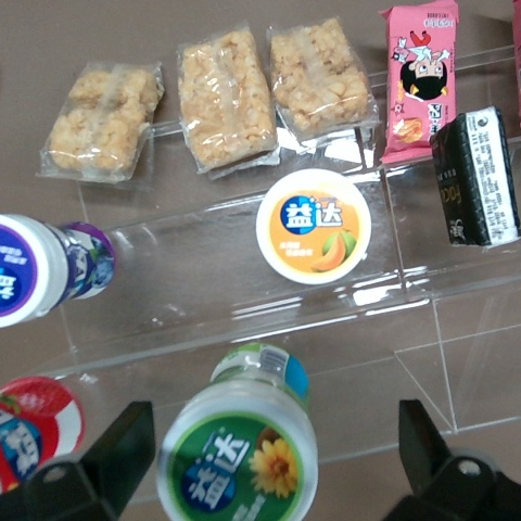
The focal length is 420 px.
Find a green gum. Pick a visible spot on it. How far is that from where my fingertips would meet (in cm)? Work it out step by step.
Where the fingertips would meet: pixel (280, 404), depth ≈ 15.5 cm
Green gum: pixel (240, 453), depth ≈ 13.8 cm
Forward = object depth - fingertip depth = 13.8 - 15.5 = -1.7 cm
Right of the fingertips ≈ -1.2 cm
Down from the fingertips ≈ 1.0 cm
Total distance = √(forward² + right² + down²) = √((-1.7)² + (-1.2)² + 1.0²) = 2.3 cm
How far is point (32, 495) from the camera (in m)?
0.090
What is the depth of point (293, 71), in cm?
32.5
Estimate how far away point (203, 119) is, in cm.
32.4
